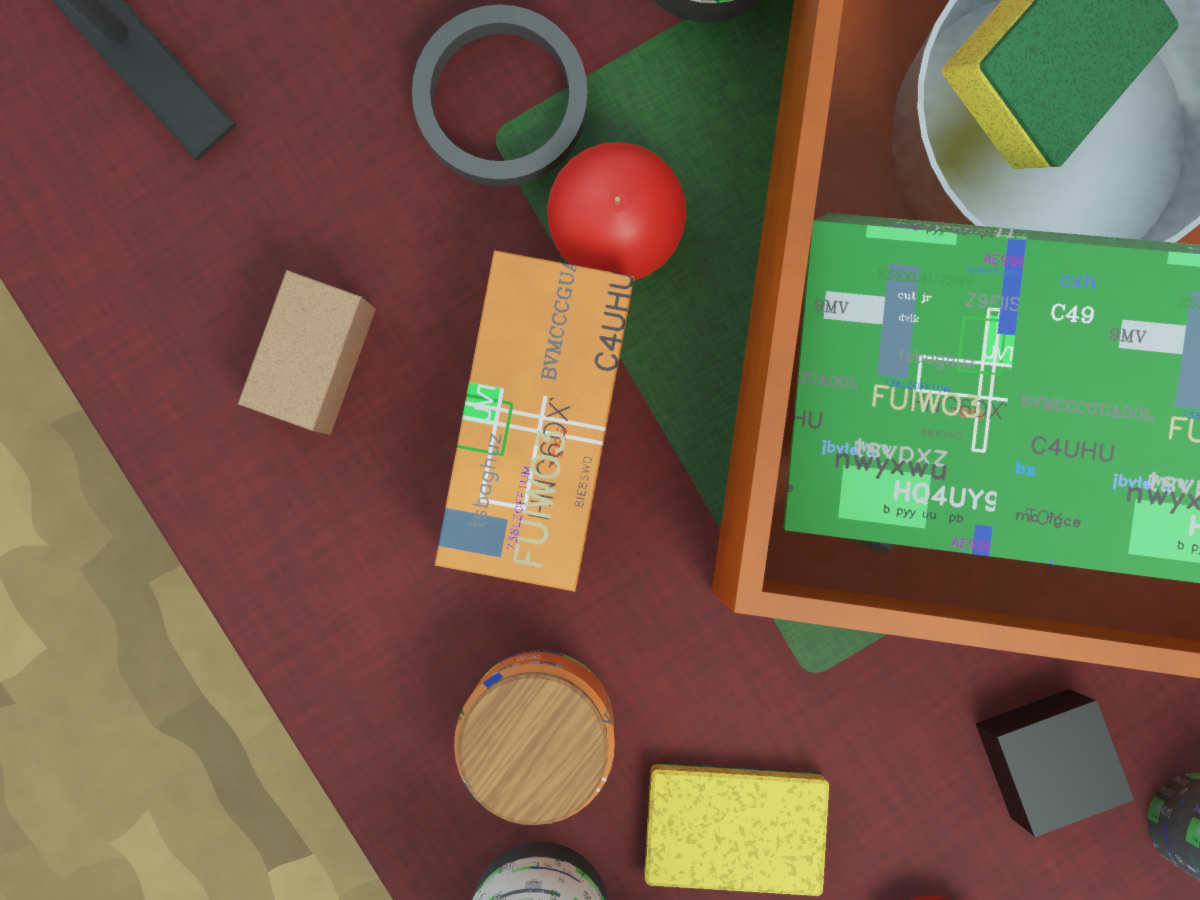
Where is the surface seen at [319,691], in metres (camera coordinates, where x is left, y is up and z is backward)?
(0.156, -0.134, -0.992)

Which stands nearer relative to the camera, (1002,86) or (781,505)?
(1002,86)

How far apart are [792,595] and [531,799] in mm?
171

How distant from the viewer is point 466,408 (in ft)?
2.961

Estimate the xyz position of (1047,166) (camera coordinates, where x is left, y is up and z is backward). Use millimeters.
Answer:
(-220, 139, -879)

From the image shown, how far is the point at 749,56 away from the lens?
999 millimetres

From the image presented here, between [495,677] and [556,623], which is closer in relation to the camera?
[495,677]

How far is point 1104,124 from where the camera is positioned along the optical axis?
992mm

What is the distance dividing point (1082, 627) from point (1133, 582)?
0.065 m

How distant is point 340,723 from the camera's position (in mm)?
991

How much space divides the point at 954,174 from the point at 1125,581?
24.5 cm

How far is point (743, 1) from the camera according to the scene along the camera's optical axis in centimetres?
97.0

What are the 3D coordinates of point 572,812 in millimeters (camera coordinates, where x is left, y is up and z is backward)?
(14, -180, -886)

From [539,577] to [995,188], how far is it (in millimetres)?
338

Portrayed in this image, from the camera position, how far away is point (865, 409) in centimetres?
84.4

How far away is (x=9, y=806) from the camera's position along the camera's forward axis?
1643mm

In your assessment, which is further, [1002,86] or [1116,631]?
[1116,631]

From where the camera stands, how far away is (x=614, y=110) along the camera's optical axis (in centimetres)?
99.8

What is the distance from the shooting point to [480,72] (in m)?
1.000

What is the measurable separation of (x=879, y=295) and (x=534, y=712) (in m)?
0.265

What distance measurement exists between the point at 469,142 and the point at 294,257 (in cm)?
11.7
